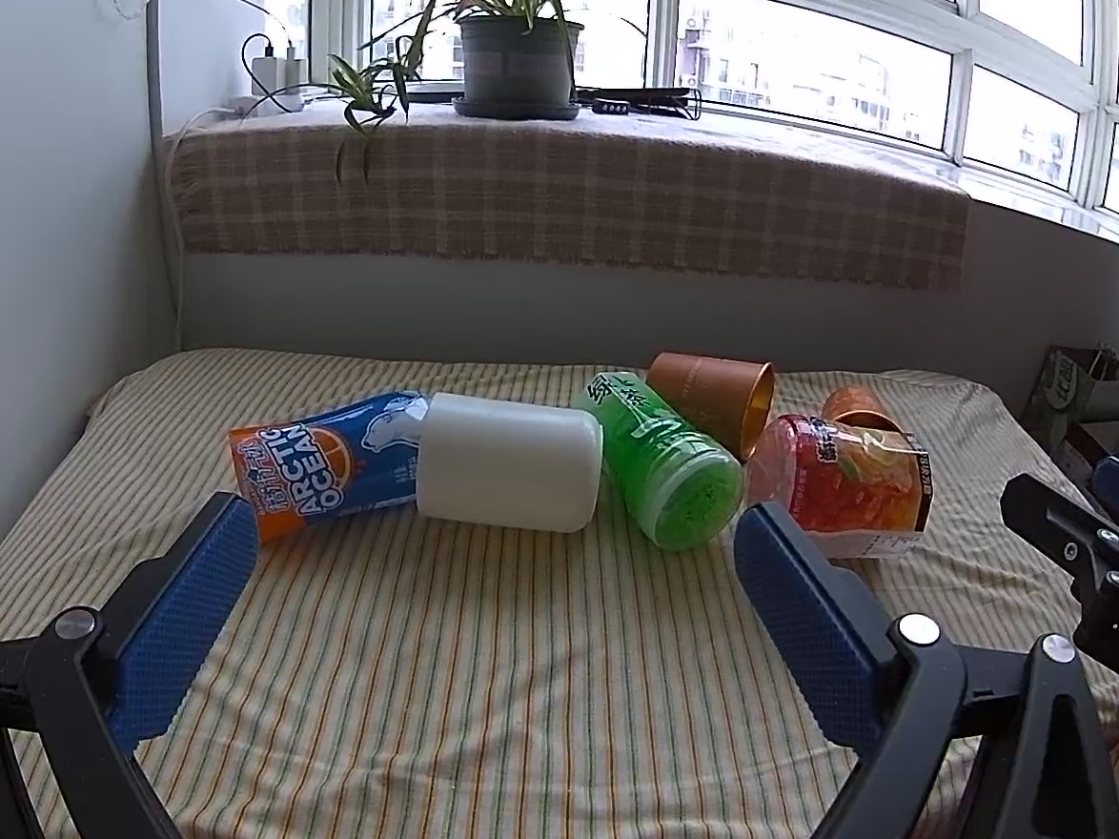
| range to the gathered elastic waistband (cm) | Not visible. |
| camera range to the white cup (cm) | 30.0 |
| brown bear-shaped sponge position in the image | Not in frame. |
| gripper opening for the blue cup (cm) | 5.8 |
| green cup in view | Y. |
